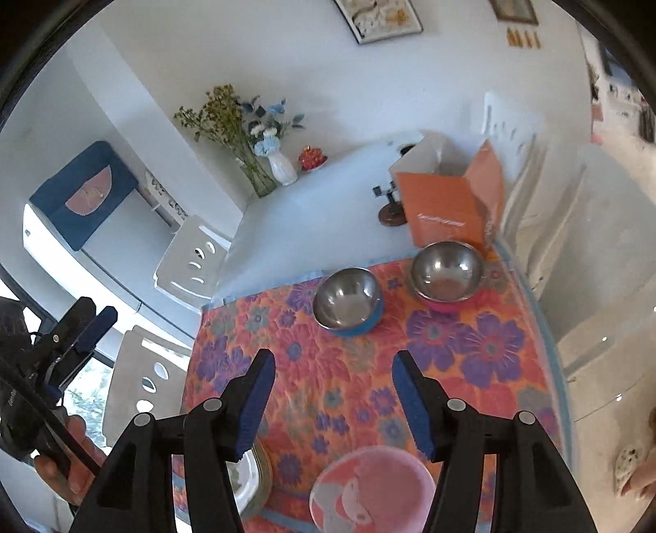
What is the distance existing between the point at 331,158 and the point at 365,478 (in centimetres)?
97.0

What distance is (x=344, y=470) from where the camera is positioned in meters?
0.257

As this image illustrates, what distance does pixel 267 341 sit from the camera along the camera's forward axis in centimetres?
44.3

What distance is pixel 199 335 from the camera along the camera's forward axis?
0.547m

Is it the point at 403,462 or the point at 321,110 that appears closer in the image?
the point at 403,462

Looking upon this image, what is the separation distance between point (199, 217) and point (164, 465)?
36.79 inches

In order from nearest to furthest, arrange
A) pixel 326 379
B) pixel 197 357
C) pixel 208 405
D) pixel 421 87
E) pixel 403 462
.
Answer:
pixel 208 405, pixel 403 462, pixel 326 379, pixel 197 357, pixel 421 87

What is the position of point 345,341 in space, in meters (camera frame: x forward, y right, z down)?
(0.376, 0.022, 0.077)

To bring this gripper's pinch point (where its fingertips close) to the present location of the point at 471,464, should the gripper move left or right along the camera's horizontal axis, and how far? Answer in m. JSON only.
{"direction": "right", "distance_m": 0.037}

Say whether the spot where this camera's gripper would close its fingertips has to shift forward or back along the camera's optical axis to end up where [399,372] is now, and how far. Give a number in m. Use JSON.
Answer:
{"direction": "back", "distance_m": 0.025}

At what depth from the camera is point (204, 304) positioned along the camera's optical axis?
0.627 metres

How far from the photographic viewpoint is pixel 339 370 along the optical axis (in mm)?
351

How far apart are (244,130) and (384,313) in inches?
32.35

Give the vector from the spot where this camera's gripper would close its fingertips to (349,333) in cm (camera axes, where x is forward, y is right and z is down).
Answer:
(23.3, 2.8, 2.7)

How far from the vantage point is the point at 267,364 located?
10.4cm

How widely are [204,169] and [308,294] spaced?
2.145 feet

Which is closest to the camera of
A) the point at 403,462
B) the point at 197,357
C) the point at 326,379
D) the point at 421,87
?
the point at 403,462

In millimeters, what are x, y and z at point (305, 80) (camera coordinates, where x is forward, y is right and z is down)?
(637, -83, -711)

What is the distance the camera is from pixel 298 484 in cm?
26.5

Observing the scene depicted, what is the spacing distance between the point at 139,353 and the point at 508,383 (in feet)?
2.542

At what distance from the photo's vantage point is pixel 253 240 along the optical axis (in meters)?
0.724

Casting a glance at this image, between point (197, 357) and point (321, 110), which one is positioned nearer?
point (197, 357)

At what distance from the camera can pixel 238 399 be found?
80mm

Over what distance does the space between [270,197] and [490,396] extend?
2.937 ft

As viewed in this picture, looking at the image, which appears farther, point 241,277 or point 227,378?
point 241,277

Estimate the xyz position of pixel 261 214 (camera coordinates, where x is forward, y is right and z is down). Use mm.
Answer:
(817, -235, -260)

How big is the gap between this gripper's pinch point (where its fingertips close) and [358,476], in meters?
0.225
